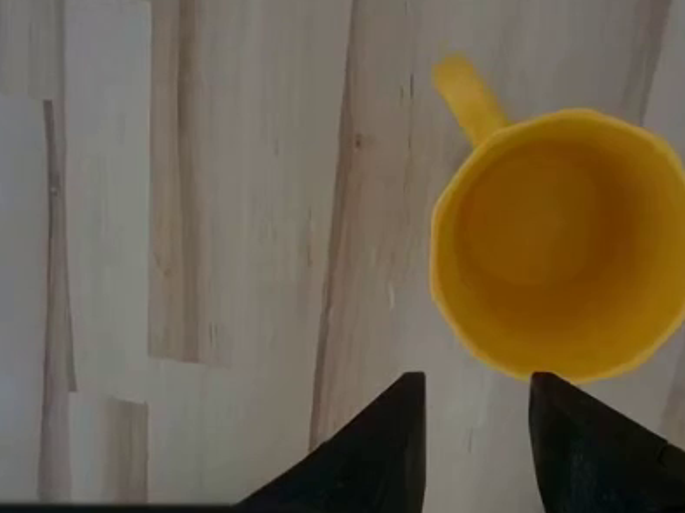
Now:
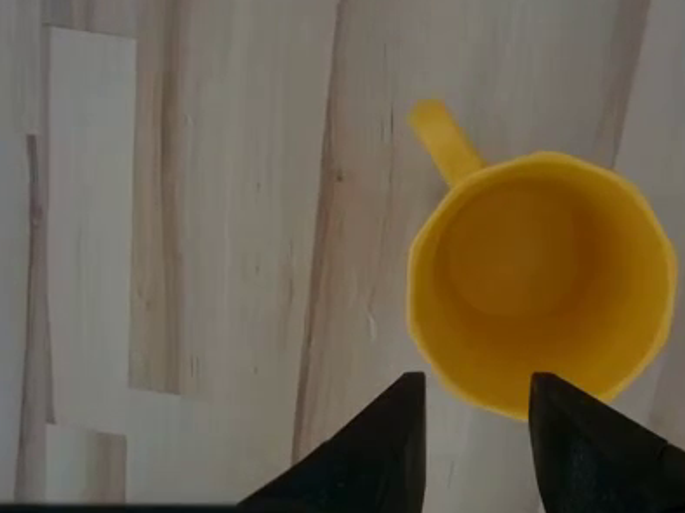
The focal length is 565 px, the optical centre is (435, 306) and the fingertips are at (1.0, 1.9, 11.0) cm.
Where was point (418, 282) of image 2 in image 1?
[440, 247]
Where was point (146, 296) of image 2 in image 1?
[165, 263]
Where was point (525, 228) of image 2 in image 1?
[549, 193]
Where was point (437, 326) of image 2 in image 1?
[459, 292]
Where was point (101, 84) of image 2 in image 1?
[117, 47]
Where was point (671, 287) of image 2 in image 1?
out of view
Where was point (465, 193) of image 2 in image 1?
[489, 153]
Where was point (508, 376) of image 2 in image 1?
[531, 344]
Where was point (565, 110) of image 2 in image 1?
[592, 69]
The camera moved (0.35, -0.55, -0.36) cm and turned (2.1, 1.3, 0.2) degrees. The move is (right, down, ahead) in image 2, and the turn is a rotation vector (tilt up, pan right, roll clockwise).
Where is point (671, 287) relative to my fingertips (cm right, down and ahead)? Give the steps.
In image 1: out of view, so can't triangulate
Depth ≈ 18.0 cm
Right of the camera = (x - centre x) × depth / focal length = (671 - 435) × 18.0 / 565 = 7.5 cm
Down from the camera = (y - centre y) × depth / focal length = (287 - 306) × 18.0 / 565 = -0.6 cm
Offset = (right, down, depth) - fingertips = (7.5, -0.6, 18.0) - (1.0, 1.9, 11.0) = (6.5, -2.5, 7.0) cm
Is that point where the fingertips would close? no
